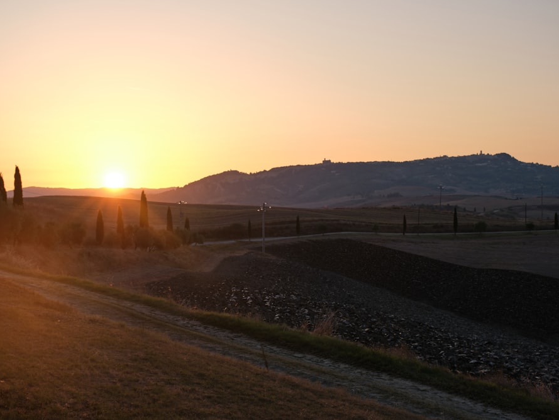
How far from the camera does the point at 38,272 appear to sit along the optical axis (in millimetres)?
30036

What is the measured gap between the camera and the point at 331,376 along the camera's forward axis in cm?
1569

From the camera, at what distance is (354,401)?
42.6 ft

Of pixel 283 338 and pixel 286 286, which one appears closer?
pixel 283 338

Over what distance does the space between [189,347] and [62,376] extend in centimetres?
517

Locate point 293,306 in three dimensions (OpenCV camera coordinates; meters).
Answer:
(0.85, 5.91, 33.81)

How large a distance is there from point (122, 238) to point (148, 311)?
34.8m

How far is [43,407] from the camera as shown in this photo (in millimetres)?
9713

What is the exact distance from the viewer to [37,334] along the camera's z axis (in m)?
14.3

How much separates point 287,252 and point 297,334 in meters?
48.8

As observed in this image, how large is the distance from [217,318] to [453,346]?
13.0 meters

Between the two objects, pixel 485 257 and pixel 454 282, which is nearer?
pixel 454 282

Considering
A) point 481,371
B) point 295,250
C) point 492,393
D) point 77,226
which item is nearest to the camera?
point 492,393

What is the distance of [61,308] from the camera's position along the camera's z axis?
18875 mm

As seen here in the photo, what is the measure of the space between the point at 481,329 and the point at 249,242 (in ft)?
140

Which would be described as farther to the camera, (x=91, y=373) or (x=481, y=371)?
(x=481, y=371)

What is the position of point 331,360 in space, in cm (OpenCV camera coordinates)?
(165, 480, 1769)

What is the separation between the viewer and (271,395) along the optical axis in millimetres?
12259

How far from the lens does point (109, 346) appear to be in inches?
571

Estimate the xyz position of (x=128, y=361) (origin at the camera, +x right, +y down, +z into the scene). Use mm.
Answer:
(-3590, 3608, 13210)

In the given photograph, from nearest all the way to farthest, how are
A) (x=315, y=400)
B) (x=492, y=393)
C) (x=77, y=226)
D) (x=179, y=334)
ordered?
1. (x=315, y=400)
2. (x=492, y=393)
3. (x=179, y=334)
4. (x=77, y=226)

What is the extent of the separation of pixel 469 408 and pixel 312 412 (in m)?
5.11

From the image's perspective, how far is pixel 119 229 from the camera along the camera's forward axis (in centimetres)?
5876
